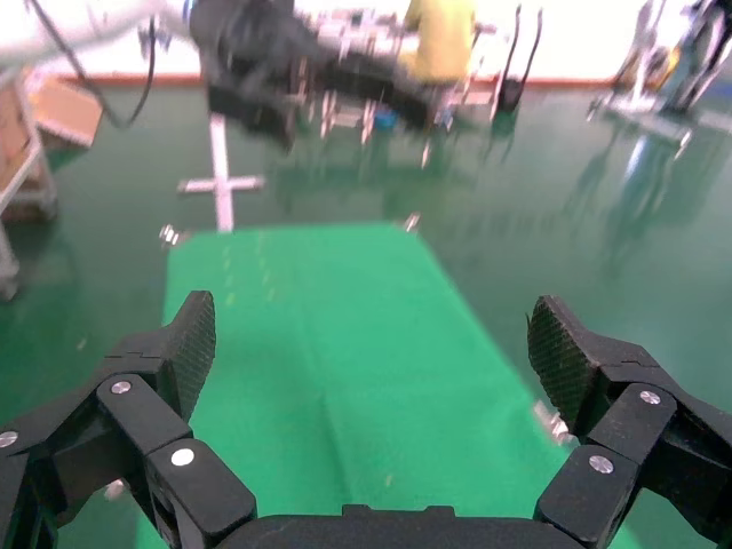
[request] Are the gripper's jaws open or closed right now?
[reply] They are open.
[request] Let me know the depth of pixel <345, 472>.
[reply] Somewhere near 62.9 centimetres.
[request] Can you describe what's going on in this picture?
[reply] A black two-fingered gripper is held over a bright green sheet, with nothing between its fingers. Another robot arm with a dark gripper, blurred, reaches across the top of the view. Behind it are a person in a yellow top, some equipment, and a cart with cardboard on the left.
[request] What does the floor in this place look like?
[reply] Shiny and dark green.
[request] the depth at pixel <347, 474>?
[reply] Approximately 62.7 centimetres.
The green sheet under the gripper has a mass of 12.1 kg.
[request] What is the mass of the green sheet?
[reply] 12.1 kg
